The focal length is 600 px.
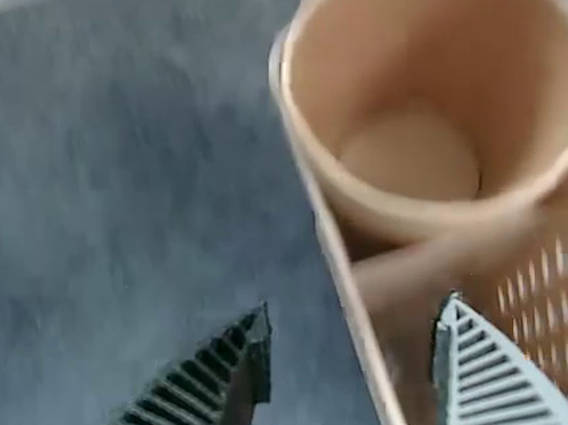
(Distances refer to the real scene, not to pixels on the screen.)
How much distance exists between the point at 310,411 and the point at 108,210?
0.157 m

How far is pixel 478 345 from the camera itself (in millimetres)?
109

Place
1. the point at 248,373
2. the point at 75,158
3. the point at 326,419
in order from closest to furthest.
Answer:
the point at 248,373 → the point at 326,419 → the point at 75,158

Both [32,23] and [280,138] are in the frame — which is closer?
[280,138]

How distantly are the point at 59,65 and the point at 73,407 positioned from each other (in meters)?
0.208

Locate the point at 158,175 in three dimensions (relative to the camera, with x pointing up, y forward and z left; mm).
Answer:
(21, 346, 71)

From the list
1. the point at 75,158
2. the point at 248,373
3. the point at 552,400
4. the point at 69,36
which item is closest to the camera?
the point at 552,400

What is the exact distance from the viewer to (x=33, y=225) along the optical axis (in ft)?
1.128

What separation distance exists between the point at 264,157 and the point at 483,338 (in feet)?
0.789

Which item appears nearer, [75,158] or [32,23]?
[75,158]

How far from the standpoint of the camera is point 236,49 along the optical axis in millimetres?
373

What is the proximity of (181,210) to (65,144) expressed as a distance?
0.086m

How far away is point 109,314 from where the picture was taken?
0.319m

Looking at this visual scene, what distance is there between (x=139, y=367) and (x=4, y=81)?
20.4 cm

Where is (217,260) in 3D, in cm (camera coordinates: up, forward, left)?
(-2.6, 32.3, 3.6)

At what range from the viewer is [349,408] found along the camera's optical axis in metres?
0.288

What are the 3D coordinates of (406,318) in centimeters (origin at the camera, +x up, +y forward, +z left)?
(-5.2, 29.3, -6.0)

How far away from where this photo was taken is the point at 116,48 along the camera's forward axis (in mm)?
384

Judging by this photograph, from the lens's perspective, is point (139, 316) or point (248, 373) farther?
point (139, 316)

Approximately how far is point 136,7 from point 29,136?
0.352 ft

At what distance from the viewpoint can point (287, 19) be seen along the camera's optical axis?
37.8 cm

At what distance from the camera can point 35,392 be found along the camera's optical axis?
30.9 cm

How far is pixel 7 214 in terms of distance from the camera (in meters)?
0.348
